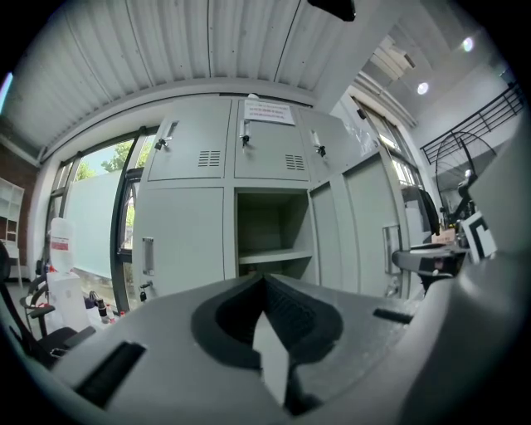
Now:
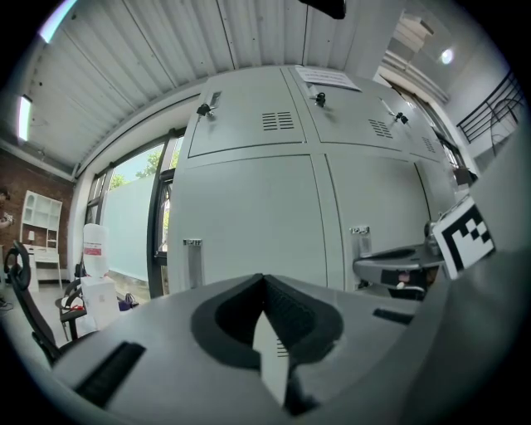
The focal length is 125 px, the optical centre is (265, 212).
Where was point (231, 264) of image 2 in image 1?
[169, 254]
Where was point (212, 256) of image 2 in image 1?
[159, 248]
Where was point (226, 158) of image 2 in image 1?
[171, 186]
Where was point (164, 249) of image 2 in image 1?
[127, 246]
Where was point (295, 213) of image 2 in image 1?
[207, 226]
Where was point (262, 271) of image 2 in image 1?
[186, 259]
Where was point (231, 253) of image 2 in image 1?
[170, 247]
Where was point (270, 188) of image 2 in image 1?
[194, 209]
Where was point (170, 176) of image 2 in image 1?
[136, 175]
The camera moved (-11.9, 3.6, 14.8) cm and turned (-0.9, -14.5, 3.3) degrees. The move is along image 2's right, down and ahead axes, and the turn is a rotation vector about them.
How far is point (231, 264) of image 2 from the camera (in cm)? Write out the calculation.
Match in image 1: (169, 254)
Lens distortion: too large to triangulate
Depth by eye ~ 19.0 cm
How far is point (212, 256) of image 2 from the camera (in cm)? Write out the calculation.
Match in image 1: (159, 248)
Lens distortion: too large to triangulate
Depth by eye ~ 19.5 cm
